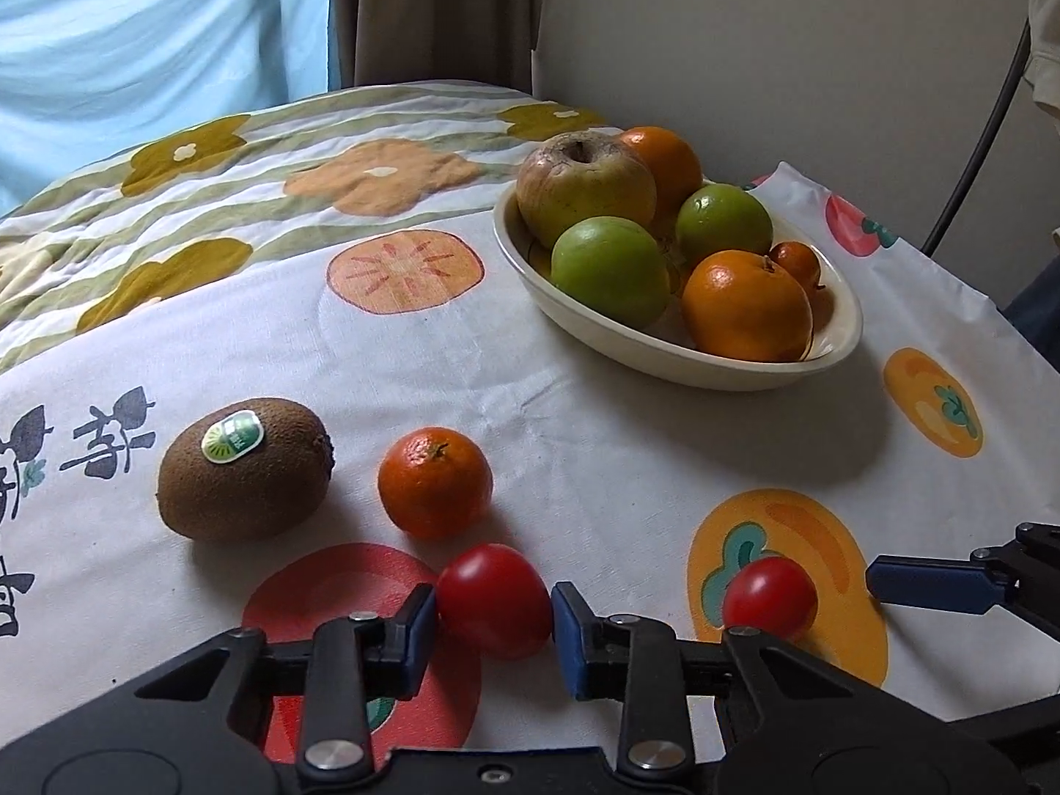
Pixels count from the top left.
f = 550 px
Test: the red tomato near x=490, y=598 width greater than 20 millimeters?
yes
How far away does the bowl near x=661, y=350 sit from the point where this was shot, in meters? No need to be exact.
Estimated at 0.19 meters.
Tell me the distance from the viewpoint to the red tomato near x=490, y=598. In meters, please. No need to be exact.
Close to 0.14 meters.
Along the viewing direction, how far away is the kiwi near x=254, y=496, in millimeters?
Its depth is about 157 millimeters.
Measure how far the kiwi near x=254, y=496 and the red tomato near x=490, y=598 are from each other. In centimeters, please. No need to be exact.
They're about 8 centimeters apart.
